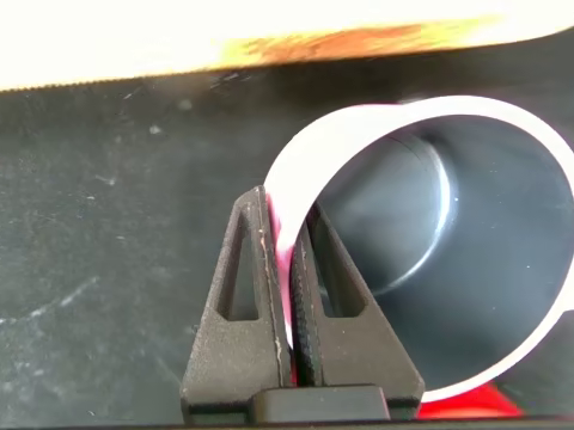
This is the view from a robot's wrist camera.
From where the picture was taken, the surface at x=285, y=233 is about 94 mm away.
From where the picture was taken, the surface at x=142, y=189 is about 170 mm away.
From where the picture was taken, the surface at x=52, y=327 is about 171 mm away.
